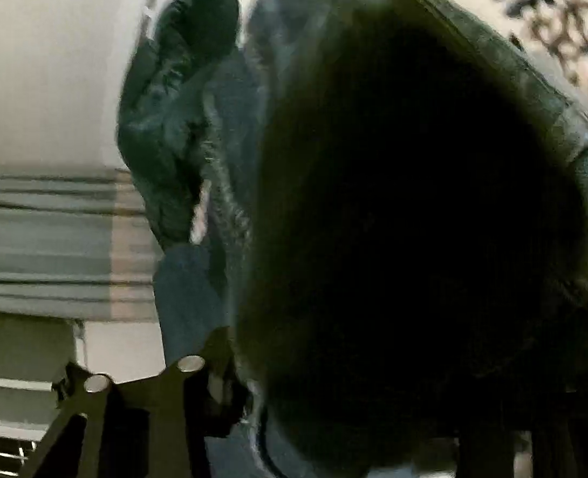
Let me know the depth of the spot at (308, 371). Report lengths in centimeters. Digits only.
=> 7.0
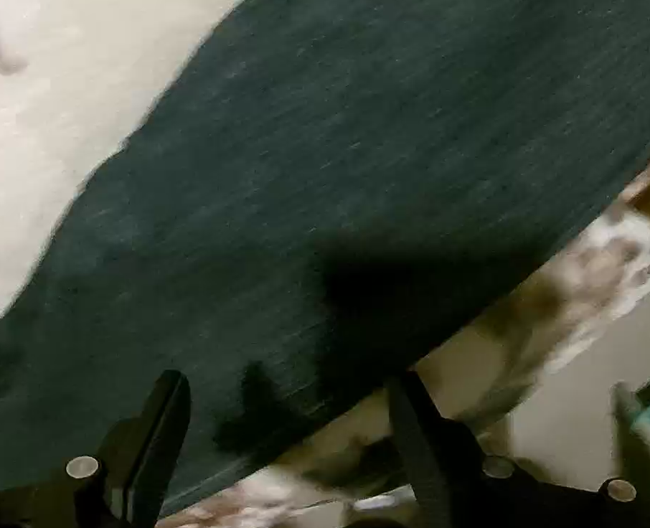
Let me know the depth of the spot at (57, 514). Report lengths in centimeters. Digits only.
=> 5.7
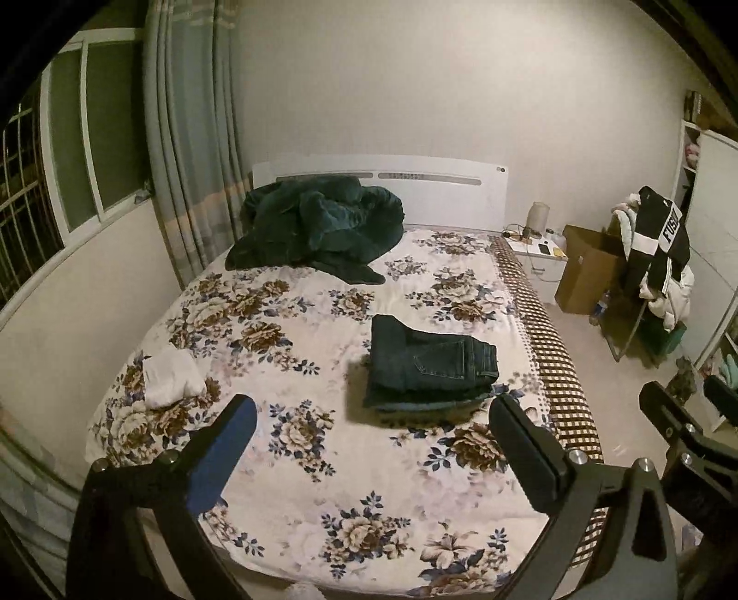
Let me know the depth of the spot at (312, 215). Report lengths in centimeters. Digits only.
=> 125.3
